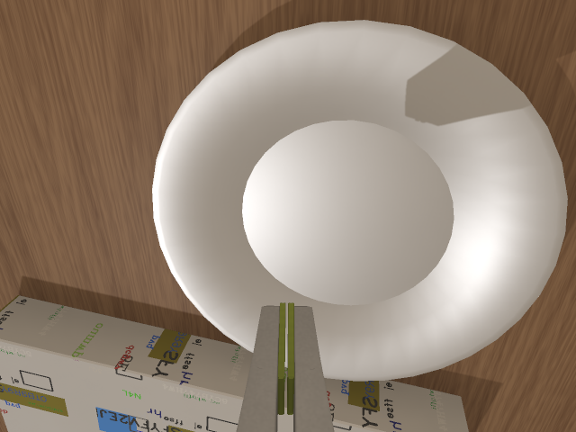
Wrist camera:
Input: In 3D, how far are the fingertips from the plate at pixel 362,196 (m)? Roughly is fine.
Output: 0.08 m.
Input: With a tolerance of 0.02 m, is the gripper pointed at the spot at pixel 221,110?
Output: No.
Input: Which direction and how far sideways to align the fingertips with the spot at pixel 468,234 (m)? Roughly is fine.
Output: 0.07 m to the right.
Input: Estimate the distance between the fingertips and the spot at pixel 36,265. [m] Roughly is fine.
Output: 0.18 m.
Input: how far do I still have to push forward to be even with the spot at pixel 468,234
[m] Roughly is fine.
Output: 0.06 m.
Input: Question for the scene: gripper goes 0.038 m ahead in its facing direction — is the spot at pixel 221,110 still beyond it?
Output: Yes.
